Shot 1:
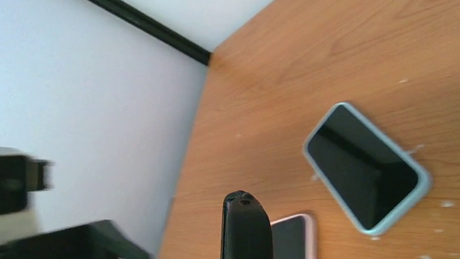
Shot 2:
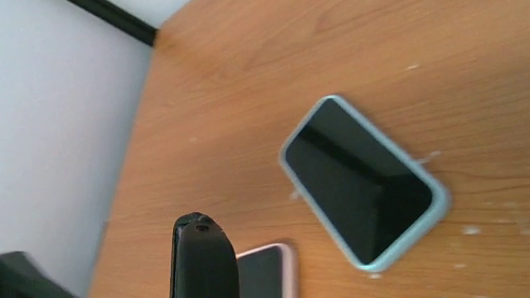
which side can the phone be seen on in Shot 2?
Right

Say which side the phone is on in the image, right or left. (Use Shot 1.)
Right

